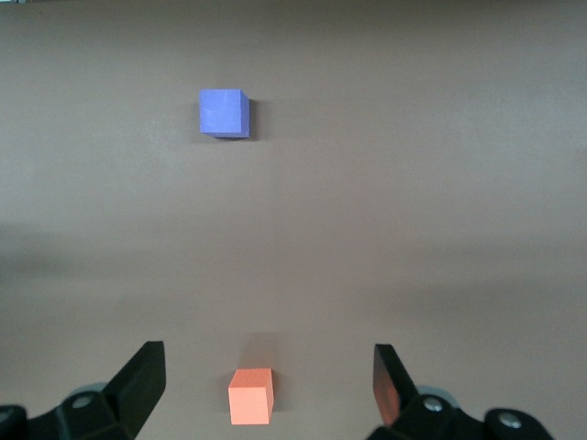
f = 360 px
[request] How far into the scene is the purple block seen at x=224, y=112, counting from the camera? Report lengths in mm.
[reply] 498 mm
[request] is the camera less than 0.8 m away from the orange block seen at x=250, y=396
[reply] yes
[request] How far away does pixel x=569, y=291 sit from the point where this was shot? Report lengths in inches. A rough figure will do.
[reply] 22 in
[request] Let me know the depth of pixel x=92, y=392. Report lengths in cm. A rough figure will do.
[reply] 11 cm
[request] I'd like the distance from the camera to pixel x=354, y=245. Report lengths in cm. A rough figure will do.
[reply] 57 cm
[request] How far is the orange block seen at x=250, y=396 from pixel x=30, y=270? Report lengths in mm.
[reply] 435 mm
